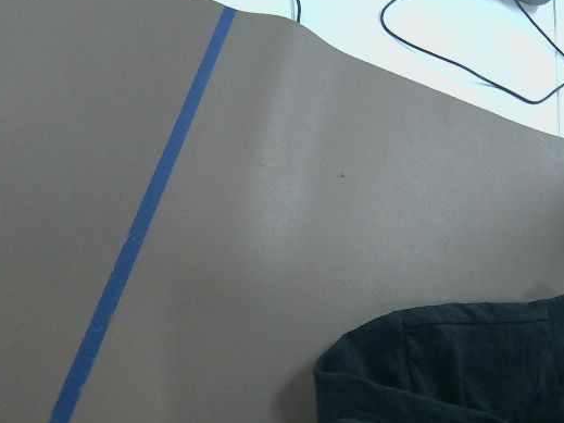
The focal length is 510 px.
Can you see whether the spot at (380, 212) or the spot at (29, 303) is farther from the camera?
The spot at (380, 212)

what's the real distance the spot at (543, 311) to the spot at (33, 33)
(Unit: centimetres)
41.4 centimetres

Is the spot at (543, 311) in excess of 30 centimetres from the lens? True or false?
True

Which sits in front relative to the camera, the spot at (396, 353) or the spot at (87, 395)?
The spot at (87, 395)

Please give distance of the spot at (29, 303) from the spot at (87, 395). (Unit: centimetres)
6.0 centimetres

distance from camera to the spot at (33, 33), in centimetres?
35.7 centimetres

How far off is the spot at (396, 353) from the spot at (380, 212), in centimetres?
10.2 centimetres

